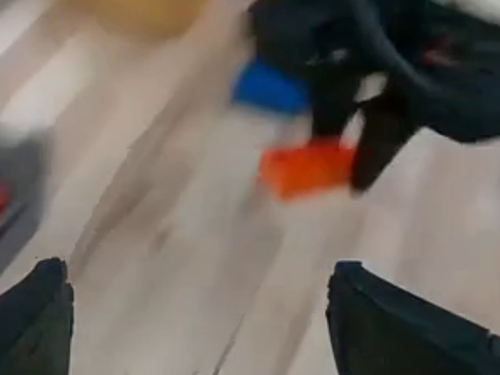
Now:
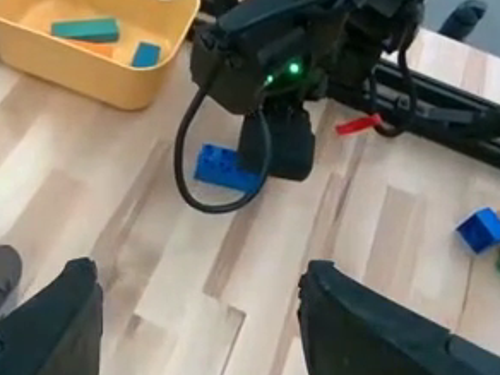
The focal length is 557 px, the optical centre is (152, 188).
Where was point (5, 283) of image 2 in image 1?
[35, 179]
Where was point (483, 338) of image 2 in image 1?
out of view
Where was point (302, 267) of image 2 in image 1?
[345, 189]
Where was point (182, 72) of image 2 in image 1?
out of view
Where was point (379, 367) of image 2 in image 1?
on the gripper
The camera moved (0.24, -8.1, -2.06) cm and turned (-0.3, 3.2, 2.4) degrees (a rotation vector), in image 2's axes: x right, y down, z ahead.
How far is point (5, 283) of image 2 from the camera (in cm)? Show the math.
In image 1: (35, 179)
Lens distortion: small
Corrected for the turn = (35, 179) rotated by (0.3, -3.2, -2.4) degrees = (2, 182)
Parallax in y = 182 - 283 = -101 px
Pixels from centre = 182 - 188 = -6 px
Depth = (focal length * move down - pixels from centre * move ahead) / parallax = (557 * (-8.1) - (-6) * (-2.06)) / (-101) = (-4511.7 - 12.36) / (-101) = -4524.06 / (-101) = 44.8 cm
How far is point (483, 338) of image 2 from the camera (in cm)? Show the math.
In image 1: out of view, so can't triangulate
Estimated depth ≈ 49.1 cm
